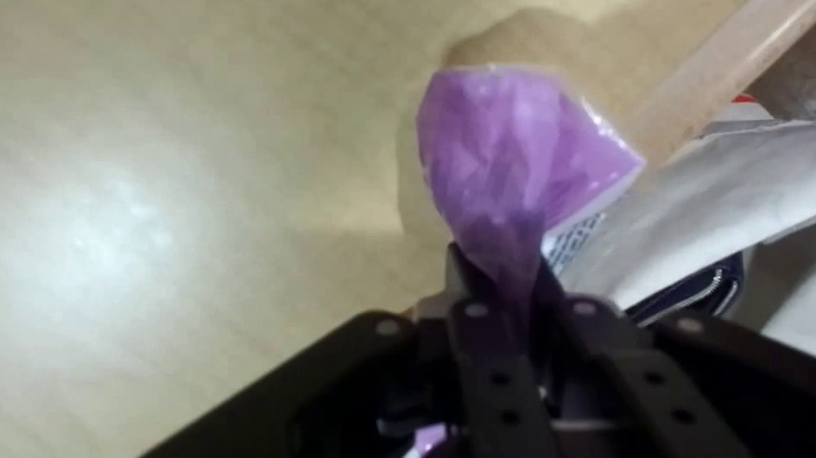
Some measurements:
What would you say the width of the purple package is?
(A) 14.0 cm
(B) 8.1 cm
(C) 4.7 cm
(C) 4.7 cm
Which is nearer to us in this shot, the bag or the purple package?
(A) the bag
(B) the purple package
(B) the purple package
Based on this photo, what's the distance between the bag near x=768, y=175 and the purple package near x=496, y=141?
(A) 35.4 cm
(B) 61.9 cm
(C) 108.1 cm
(D) 20.2 cm
(D) 20.2 cm
